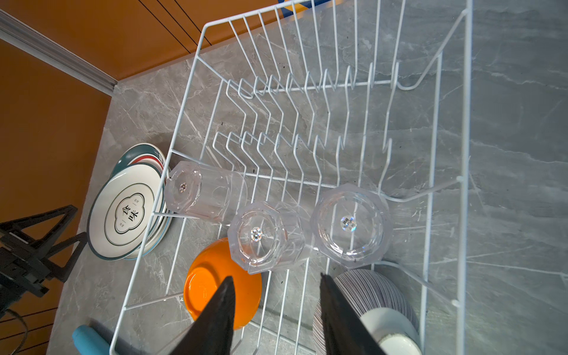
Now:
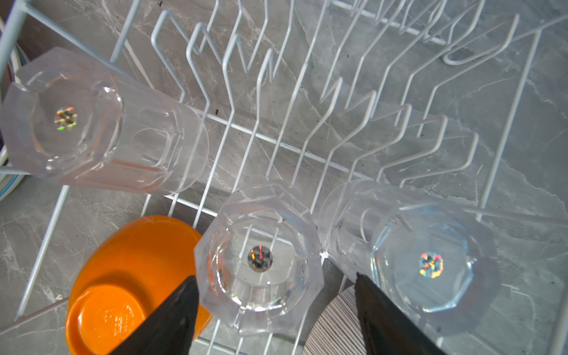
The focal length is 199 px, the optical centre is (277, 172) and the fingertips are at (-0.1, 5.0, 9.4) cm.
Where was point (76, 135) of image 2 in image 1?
[186, 193]
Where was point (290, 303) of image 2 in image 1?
[271, 254]
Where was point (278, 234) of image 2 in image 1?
[264, 220]
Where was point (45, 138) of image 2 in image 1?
[176, 196]
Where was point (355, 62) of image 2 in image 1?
[333, 114]
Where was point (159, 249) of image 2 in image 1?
[224, 252]
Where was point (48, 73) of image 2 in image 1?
[178, 171]
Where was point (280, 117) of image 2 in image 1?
[290, 164]
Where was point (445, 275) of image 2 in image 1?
[359, 228]
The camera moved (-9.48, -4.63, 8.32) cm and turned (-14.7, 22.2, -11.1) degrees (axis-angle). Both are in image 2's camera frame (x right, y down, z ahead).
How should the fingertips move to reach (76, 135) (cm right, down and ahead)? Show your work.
Match in image 1: (186, 193)
Lens distortion: small, but non-square pixels can throw off triangulation
Depth ≈ 10.5 cm
Right of the camera ≈ -10.6 cm
Down from the camera ≈ -1.8 cm
Offset = (right, down, depth) - fingertips = (-10.6, -1.8, 10.5) - (-0.1, 5.0, 9.4) = (-10.5, -6.8, 1.1) cm
Between the fingers? no
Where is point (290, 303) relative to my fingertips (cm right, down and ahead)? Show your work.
Match in image 1: (271, 254)
Lens distortion: small
With the camera's turn undone = (271, 254) rotated by (14.7, -22.2, 11.1) degrees = (180, 193)
Disparity in x = 180 - 290 = -110 px
Pixels from centre = 180 - 277 = -97 px
Depth = (focal length · move right - pixels from centre · move ahead) / disparity = (199 · (-9.48) - (-97) · 8.32) / (-110) = (-1886.52 - (-807.04)) / (-110) = -1079.48 / (-110) = 9.8 cm
Right of the camera ≈ 0.7 cm
Down from the camera ≈ 6.1 cm
Offset = (right, down, depth) - fingertips = (0.7, 6.1, 9.8) - (-0.1, 5.0, 9.4) = (0.8, 1.1, 0.4) cm
Between the fingers? maybe
